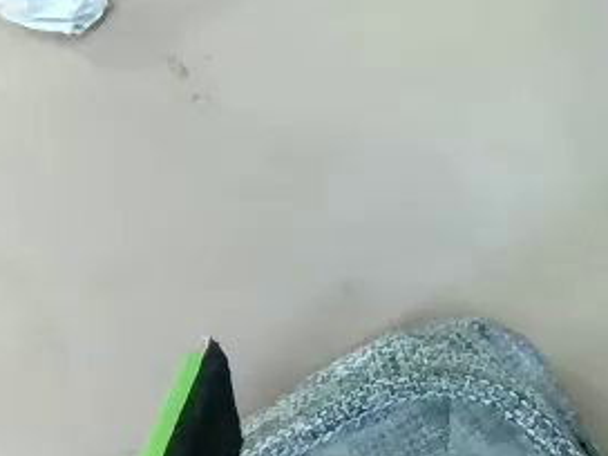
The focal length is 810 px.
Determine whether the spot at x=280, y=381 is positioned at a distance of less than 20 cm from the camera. No
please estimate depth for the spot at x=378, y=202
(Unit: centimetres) 24.7 cm
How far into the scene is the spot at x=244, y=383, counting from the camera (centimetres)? 25.8 cm
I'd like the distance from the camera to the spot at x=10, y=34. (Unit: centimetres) 28.8 cm
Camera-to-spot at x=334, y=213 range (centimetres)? 25.1 cm
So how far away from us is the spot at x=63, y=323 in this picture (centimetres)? 27.9 cm
